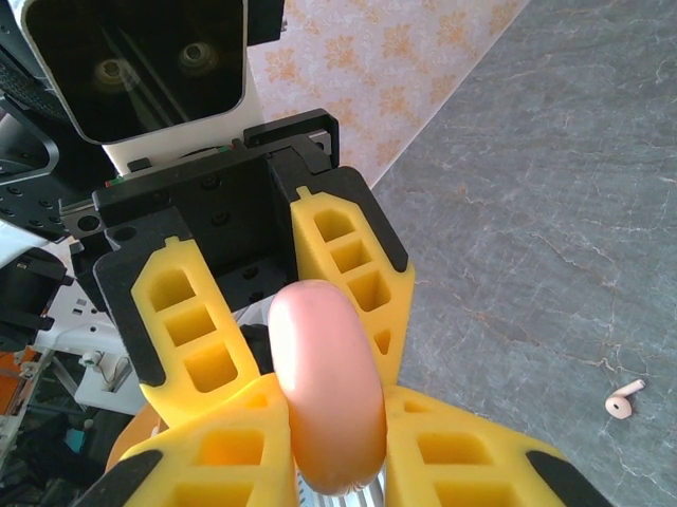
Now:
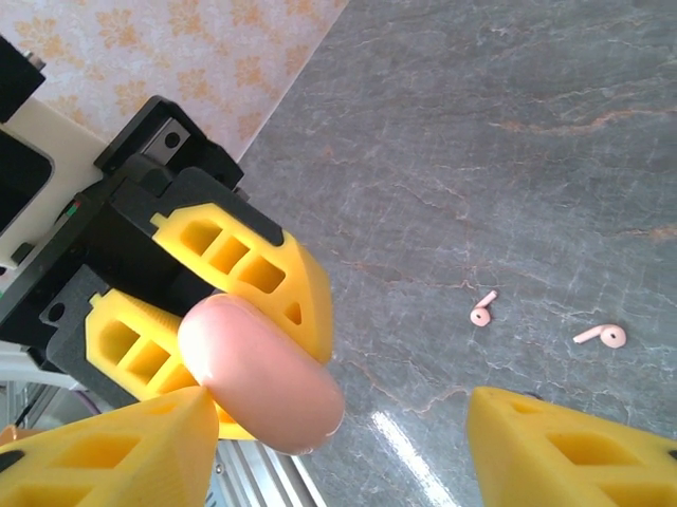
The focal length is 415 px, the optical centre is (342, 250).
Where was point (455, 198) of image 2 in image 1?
[603, 260]
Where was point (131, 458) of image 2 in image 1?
on the gripper
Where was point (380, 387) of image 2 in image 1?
hidden
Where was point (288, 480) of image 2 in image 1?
out of view
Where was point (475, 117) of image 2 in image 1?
[641, 169]
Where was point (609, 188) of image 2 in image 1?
out of view
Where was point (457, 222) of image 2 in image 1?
[602, 288]
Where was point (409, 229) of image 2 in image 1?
[543, 287]
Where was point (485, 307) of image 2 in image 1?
[626, 397]
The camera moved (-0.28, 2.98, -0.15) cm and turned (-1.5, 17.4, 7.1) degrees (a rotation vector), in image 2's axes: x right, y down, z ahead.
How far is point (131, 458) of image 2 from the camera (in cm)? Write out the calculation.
Same point in image 1: it moves with the camera, so can't triangulate
Depth by eye ≈ 6.1 cm
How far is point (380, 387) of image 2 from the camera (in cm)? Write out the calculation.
Same point in image 1: hidden, so can't triangulate
Depth by eye ≈ 39.7 cm
